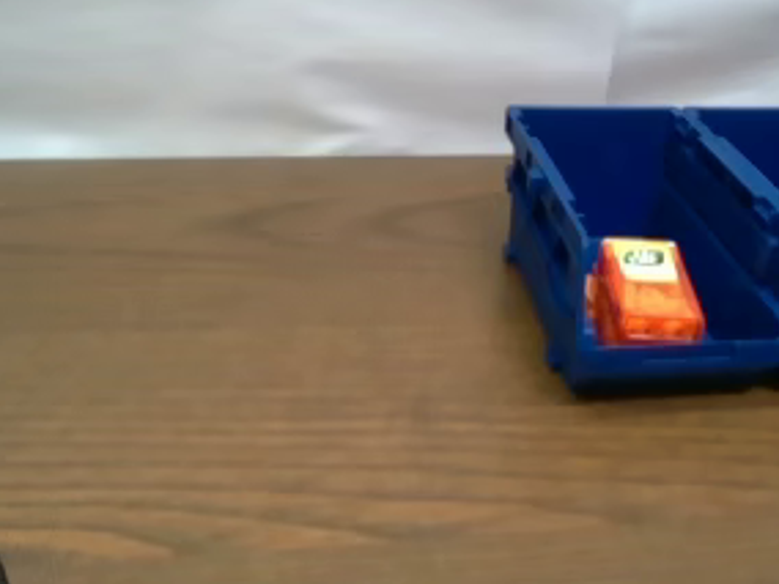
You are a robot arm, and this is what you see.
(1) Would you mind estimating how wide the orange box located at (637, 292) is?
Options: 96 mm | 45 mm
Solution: 45 mm
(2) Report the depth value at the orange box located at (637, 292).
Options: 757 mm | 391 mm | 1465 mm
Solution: 391 mm
